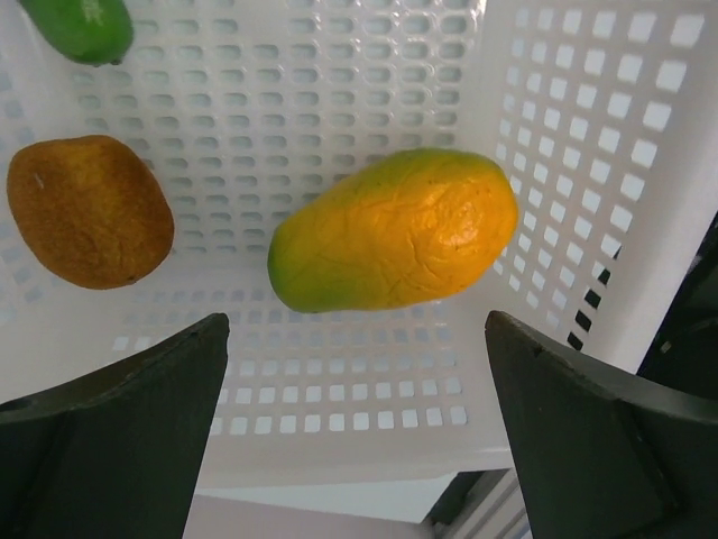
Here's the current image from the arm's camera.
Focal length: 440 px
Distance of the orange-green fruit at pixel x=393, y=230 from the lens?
161 millimetres
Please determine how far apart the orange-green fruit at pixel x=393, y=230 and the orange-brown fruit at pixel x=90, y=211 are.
119 millimetres
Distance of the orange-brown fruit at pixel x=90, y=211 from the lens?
171 millimetres
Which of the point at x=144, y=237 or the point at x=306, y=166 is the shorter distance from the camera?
The point at x=144, y=237
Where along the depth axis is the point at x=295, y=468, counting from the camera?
181 millimetres
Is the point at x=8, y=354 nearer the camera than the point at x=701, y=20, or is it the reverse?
The point at x=701, y=20
